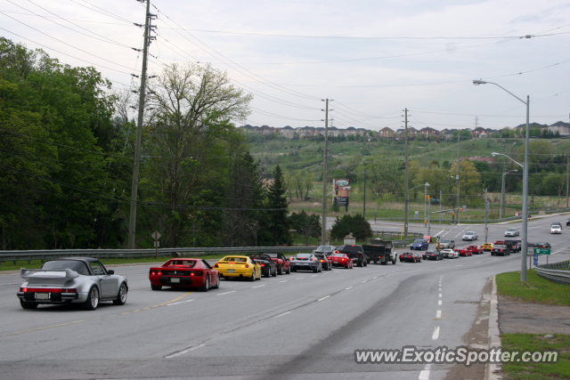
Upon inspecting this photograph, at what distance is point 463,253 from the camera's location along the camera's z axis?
78500 millimetres

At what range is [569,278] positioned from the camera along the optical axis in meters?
31.2

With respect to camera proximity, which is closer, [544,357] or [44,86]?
[544,357]

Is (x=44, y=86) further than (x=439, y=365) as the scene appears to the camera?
Yes

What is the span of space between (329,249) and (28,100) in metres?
31.0

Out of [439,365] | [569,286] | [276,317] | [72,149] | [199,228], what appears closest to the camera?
[439,365]

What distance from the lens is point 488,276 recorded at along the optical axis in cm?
4103

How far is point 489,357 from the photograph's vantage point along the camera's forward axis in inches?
378

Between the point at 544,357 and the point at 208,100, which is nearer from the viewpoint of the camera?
the point at 544,357

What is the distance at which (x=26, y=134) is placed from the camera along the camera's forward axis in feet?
152

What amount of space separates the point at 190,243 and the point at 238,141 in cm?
1499

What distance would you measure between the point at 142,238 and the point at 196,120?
22.0m

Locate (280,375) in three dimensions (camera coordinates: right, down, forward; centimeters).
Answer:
(-6, 261, 806)

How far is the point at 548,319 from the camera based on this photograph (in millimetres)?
15297

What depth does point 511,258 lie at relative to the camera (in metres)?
74.1

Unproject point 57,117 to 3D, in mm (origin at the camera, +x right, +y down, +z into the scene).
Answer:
(-20955, -6643, 52656)

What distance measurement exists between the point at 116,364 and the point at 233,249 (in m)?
49.5

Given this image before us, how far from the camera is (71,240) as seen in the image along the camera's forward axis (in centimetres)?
5469

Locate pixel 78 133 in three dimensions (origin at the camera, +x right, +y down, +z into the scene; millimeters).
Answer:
(-19888, -5498, 55156)

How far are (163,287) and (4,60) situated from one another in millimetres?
42380

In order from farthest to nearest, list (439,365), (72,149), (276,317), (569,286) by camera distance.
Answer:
(72,149)
(569,286)
(276,317)
(439,365)

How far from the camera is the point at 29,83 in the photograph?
53.8m

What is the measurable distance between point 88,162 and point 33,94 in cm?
800
